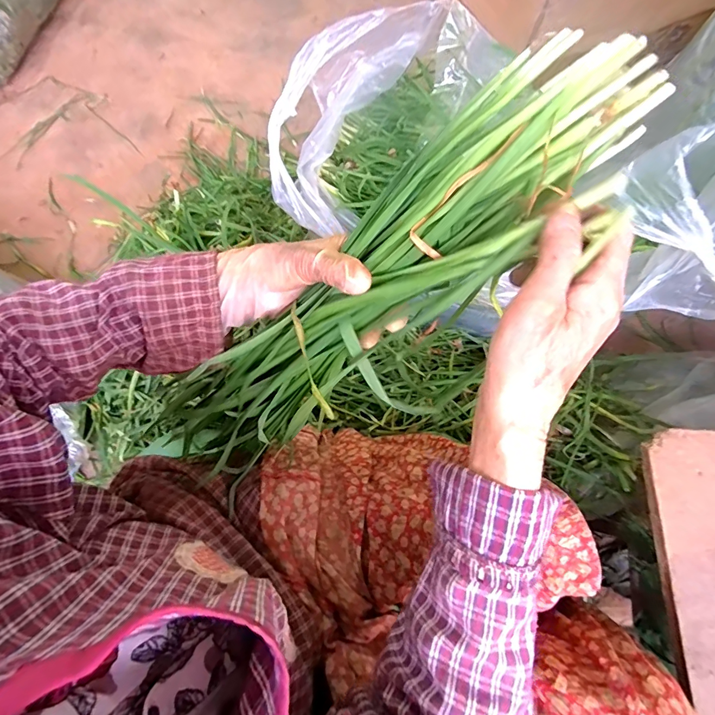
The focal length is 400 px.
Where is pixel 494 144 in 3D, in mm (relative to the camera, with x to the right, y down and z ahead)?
(79, -124, 234)

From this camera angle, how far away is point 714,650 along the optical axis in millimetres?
354

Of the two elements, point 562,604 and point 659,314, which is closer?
point 562,604

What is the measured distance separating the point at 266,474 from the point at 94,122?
3.703ft

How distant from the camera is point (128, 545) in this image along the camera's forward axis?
27.7 centimetres

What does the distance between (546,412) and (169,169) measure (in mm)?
1109

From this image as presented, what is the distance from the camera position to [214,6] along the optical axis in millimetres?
1251

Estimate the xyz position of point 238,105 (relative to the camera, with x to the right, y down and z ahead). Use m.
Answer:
(-0.326, -0.694, 1.111)

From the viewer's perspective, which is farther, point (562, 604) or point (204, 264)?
point (562, 604)

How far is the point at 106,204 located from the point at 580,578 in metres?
1.184

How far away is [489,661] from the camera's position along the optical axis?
0.214 metres

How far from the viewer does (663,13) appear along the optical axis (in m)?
0.911

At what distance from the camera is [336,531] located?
0.366 m

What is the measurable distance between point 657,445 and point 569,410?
190 mm

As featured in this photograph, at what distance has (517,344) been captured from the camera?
0.205 m

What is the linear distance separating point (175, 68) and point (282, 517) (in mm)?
1278

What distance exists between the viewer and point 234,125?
1.062m

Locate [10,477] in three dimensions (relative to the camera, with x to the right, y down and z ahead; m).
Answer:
(-0.198, 0.068, 0.230)

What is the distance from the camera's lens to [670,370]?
2.227 ft

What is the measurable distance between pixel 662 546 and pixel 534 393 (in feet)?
1.013

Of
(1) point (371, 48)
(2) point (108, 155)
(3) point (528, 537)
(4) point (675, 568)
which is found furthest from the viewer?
(2) point (108, 155)

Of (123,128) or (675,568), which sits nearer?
(675,568)

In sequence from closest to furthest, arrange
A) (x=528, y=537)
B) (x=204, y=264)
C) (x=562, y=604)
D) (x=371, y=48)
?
(x=528, y=537) → (x=204, y=264) → (x=562, y=604) → (x=371, y=48)
